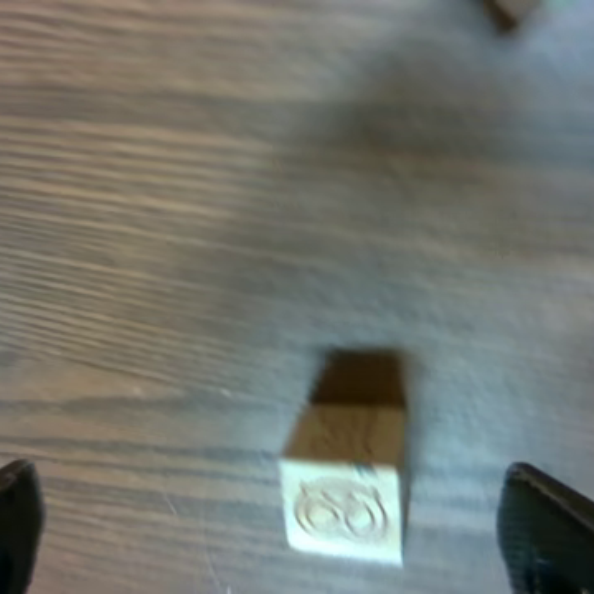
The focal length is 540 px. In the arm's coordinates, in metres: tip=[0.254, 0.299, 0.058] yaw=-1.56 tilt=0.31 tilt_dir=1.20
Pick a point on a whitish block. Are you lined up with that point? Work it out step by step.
Whitish block: at (344, 456)
Where the gripper would land: (332, 348)
Error right in the image ≈ 0.009 m
Error up in the image ≈ -0.017 m
Image right, in the arm's axes = (cos(yaw), sin(yaw)) = (cos(-1.56), sin(-1.56)) = (0.011, -1.000)
Image up, in the arm's axes = (-sin(yaw), cos(yaw)) = (1.000, 0.011)
Move = error right × image right + error up × image up = 0.009 × (0.011, -1.000) + (-0.017) × (1.000, 0.011) = (-0.017, -0.009) m
Goal = tip + move = (0.254, 0.299) + (-0.017, -0.009) = (0.237, 0.290) m
Distance to move = √((-0.017)² + (-0.009)²) = 0.019 m
Lined up (within 0.02 m)? 0.019 < 0.02, so yes
